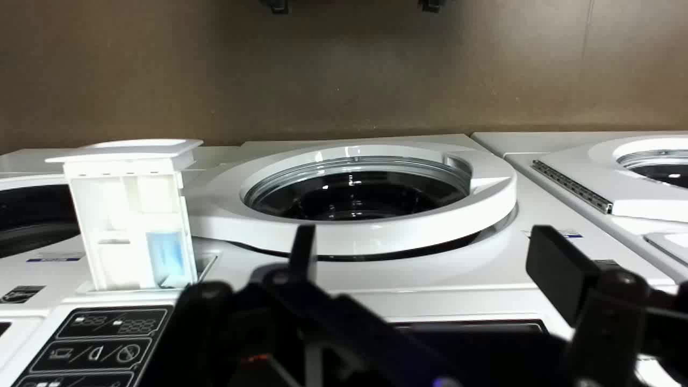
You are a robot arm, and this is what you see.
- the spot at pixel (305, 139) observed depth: 122 cm
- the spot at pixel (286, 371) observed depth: 11 cm
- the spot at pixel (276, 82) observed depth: 118 cm
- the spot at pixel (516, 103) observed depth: 115 cm
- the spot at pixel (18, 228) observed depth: 68 cm
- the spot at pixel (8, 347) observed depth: 37 cm
